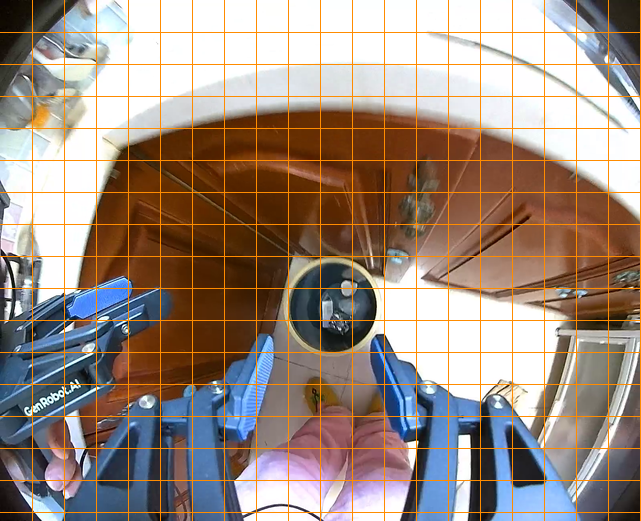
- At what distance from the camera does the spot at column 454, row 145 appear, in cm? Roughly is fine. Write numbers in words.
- Twelve centimetres
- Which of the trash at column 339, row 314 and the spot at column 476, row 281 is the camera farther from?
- The trash at column 339, row 314
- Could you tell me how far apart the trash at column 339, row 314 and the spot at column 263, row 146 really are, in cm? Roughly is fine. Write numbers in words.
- Sixty-six centimetres
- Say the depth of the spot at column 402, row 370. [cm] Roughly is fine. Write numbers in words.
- Nine centimetres
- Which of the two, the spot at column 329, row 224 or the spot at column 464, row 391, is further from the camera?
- The spot at column 464, row 391
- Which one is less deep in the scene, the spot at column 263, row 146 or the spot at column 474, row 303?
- The spot at column 263, row 146
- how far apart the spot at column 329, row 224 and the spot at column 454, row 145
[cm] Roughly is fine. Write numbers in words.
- Twenty-seven centimetres
